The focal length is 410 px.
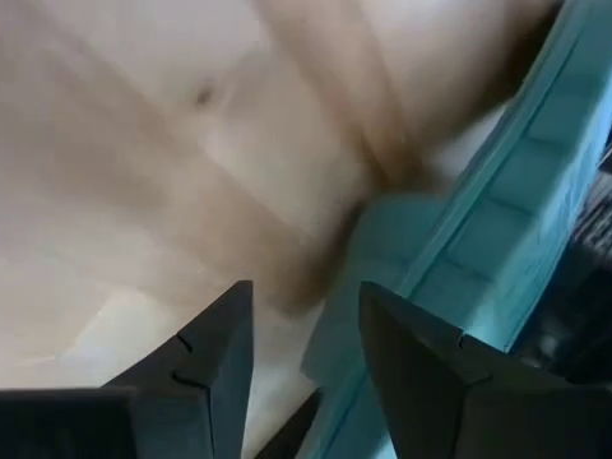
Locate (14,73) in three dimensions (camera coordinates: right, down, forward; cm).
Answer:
(-5.1, -2.8, 6.9)

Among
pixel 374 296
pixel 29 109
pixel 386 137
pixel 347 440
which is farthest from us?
pixel 386 137

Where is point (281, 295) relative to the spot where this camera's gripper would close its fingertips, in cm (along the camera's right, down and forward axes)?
(-1.3, 0.9, 5.9)

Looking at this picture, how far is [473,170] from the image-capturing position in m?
0.15

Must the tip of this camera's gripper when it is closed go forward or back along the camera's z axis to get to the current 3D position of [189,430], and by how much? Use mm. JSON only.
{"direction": "back", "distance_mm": 58}

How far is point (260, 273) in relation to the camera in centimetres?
15.1

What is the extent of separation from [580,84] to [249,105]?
125mm

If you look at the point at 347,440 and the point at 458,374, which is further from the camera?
the point at 347,440

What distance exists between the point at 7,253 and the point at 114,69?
46 mm

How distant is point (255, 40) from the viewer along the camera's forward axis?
9.7 centimetres

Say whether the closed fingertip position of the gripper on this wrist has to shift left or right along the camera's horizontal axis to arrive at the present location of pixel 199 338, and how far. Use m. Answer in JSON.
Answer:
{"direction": "left", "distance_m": 0.022}

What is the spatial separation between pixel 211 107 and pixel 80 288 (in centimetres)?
5.7

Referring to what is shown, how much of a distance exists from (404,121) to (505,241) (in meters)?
0.06

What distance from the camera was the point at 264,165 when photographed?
12.2 centimetres

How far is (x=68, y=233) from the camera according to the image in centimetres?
9.3

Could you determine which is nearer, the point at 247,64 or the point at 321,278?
the point at 247,64

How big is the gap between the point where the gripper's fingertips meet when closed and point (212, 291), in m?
0.04

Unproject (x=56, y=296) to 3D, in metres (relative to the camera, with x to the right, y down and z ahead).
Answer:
(-0.063, 0.017, 0.100)

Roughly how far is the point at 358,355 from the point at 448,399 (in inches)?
3.13

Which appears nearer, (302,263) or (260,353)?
(302,263)

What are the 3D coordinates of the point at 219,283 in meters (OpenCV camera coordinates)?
(-0.029, 0.018, 0.139)

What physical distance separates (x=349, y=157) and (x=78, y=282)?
0.09 meters

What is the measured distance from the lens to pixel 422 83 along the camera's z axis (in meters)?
0.15

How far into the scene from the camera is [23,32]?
0.07 meters

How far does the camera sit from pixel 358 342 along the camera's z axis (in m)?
0.14

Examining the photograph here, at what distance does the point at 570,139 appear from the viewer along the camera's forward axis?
148 millimetres

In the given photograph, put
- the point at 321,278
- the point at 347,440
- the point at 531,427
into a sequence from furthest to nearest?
the point at 321,278
the point at 347,440
the point at 531,427
